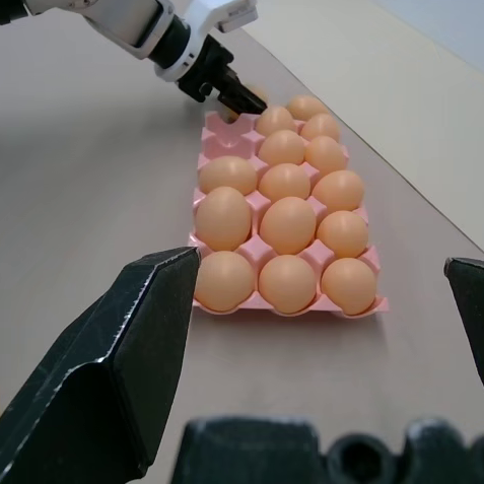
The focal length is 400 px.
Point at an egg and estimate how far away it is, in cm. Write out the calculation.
Position in the image: (286, 280)
Endpoints: (267, 262), (308, 303)
Size in the image = sqrt((308 - 267)**2 + (303 - 262)**2) = 58 px
Physical size ~ 3.7 cm
Depth = focal length * physical size / size in the image = 400 * 3.7 / 58 = 25.5 cm
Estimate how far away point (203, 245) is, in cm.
27.0
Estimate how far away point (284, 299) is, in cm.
24.7
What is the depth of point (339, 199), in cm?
31.9
